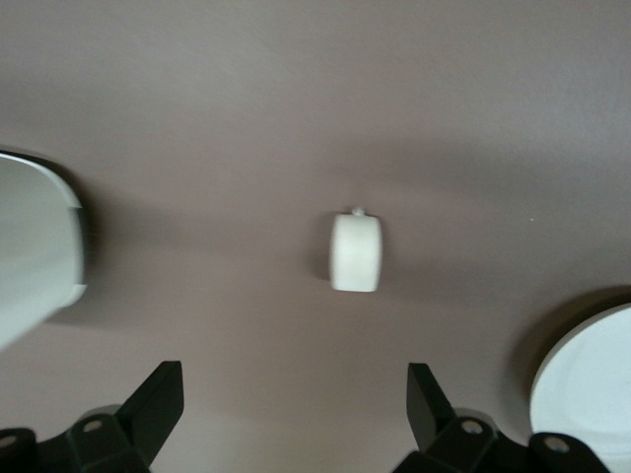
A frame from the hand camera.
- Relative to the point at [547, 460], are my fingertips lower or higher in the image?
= higher
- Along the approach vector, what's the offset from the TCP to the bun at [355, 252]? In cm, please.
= 13.1
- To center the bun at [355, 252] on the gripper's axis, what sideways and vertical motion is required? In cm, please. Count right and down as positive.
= [3.8, -4.2]
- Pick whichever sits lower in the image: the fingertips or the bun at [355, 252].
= the fingertips
